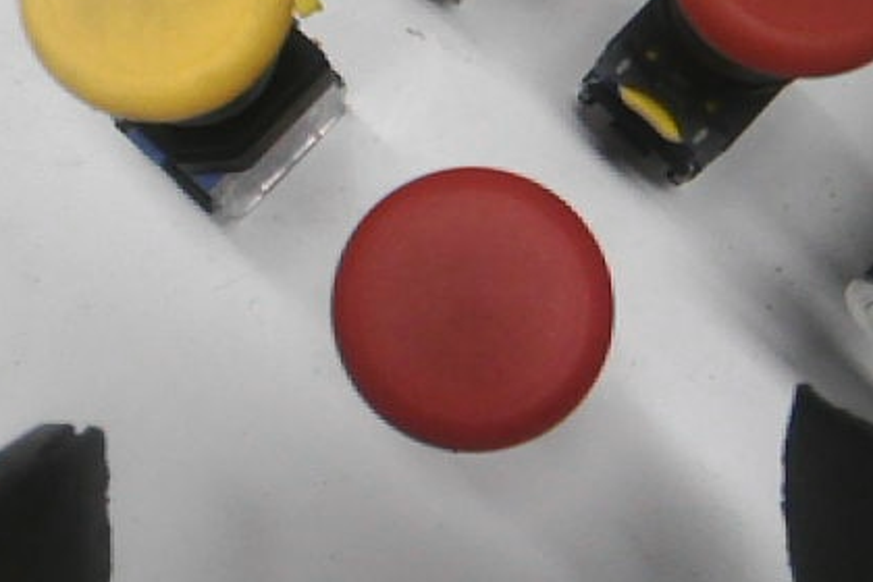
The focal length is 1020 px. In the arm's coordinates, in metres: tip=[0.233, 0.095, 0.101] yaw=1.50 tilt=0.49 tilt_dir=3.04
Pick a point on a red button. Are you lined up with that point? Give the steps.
Red button: at (472, 300)
Spot straight below the gripper: (421, 480)
Offset right in the image ~ 0.004 m
Offset up in the image ~ 0.029 m
Image right, in the arm's axes = (cos(yaw), sin(yaw)) = (cos(1.50), sin(1.50)) = (0.071, 0.997)
Image up, in the arm's axes = (-sin(yaw), cos(yaw)) = (-0.997, 0.071)
Move = offset right * image right + offset up * image up = 0.004 * (0.071, 0.997) + 0.029 * (-0.997, 0.071) = (-0.029, 0.006) m
Goal = tip + move = (0.233, 0.095) + (-0.029, 0.006) = (0.204, 0.101) m
Distance to move = sqrt((-0.029)**2 + 0.006**2) = 0.030 m
Lined up (within 0.02 m)? 0.030 >= 0.02, so no
